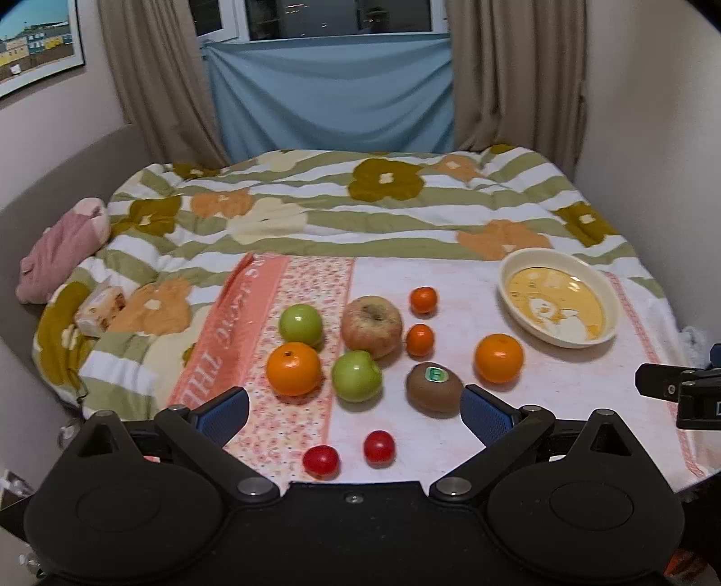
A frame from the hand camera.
| camera-to-surface at 509,447 distance (centimetres) | 7.6 |
| the surface at 161,119 camera range (centimetres) | 121.0 |
| the surface at 601,125 to the surface at 223,432 straight line (centimetres) | 162.3 |
| depth difference (the surface at 100,150 farther than the surface at 223,432) (centimetres) | 85.5 |
| the surface at 231,547/the surface at 123,136 closer to camera | surface at 231,547 |
| the surface at 601,125 camera distance (centimetres) | 96.3 |
| the surface at 123,136 distance from the surface at 100,150 (centimetres) | 18.1 |
